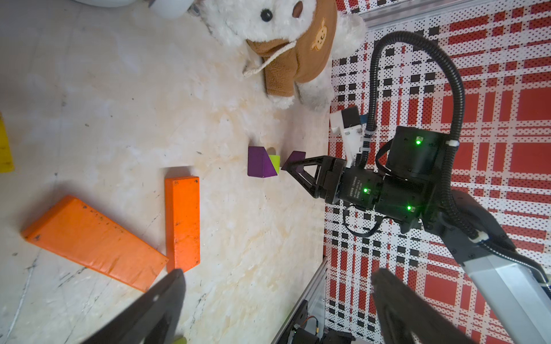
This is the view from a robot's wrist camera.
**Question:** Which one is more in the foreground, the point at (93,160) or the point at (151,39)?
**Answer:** the point at (93,160)

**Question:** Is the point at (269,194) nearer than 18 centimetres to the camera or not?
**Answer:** no

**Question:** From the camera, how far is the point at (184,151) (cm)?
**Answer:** 19.9 centimetres

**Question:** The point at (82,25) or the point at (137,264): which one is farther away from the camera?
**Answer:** the point at (137,264)

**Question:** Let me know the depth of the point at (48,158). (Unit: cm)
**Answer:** 12.0 centimetres

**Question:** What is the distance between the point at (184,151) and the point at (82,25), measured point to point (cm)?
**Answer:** 10.6 centimetres

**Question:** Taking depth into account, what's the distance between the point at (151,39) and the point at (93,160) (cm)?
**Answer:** 10.3 centimetres

